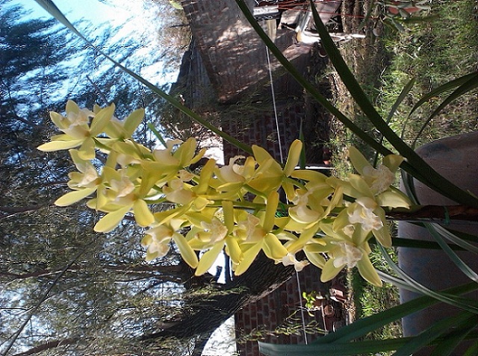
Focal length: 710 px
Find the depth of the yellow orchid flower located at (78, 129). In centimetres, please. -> approx. 73.6 centimetres
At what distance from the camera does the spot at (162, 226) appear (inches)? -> approx. 27.9 inches
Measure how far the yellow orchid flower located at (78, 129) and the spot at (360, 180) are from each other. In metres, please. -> approx. 0.295 metres
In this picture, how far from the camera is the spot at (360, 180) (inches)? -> approx. 25.8 inches
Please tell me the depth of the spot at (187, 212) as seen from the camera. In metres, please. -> approx. 0.697 metres
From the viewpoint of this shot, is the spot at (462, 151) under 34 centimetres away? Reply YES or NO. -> NO
